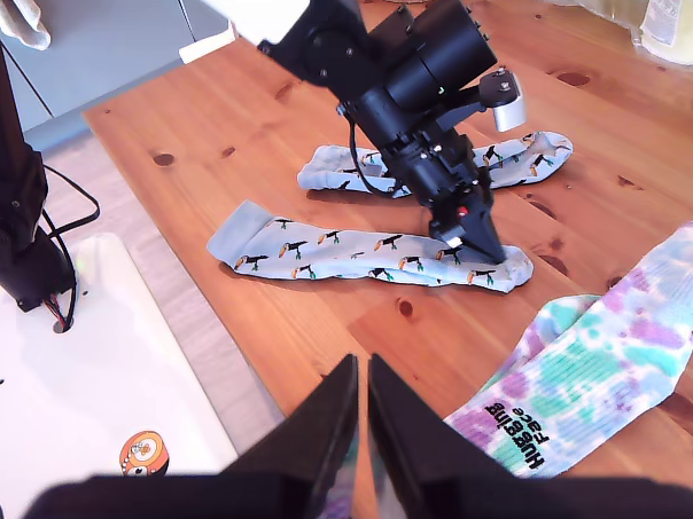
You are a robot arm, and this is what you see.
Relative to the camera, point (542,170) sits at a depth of 54.2cm.
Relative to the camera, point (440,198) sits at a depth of 42.9cm.
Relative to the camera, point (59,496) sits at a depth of 5.5cm.
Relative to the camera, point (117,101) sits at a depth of 79.2cm.
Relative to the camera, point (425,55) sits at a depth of 36.6cm.
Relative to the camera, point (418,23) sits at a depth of 37.0cm.
